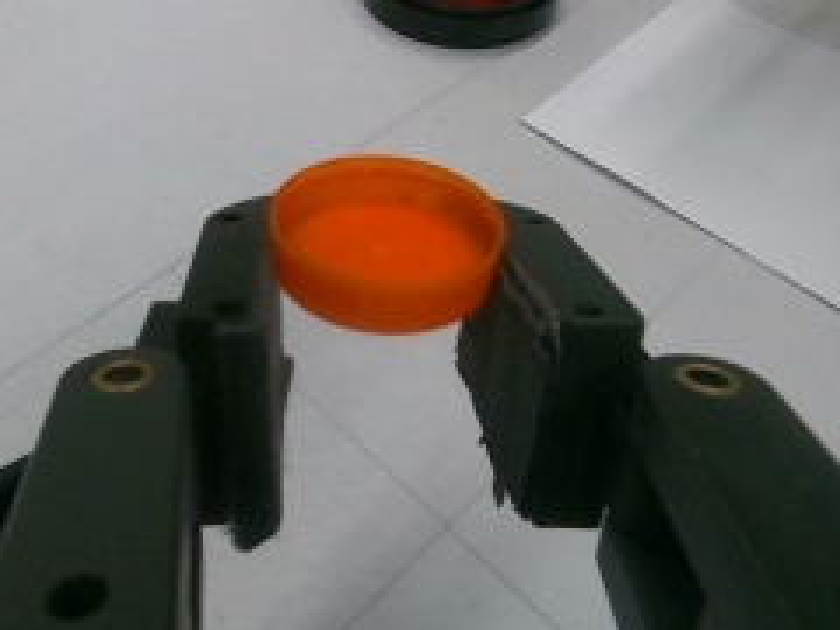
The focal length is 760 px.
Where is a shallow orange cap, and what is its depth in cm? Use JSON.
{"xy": [386, 239], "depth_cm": 10.9}
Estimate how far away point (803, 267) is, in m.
0.195
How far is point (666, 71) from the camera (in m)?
0.243
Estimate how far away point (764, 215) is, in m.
0.206
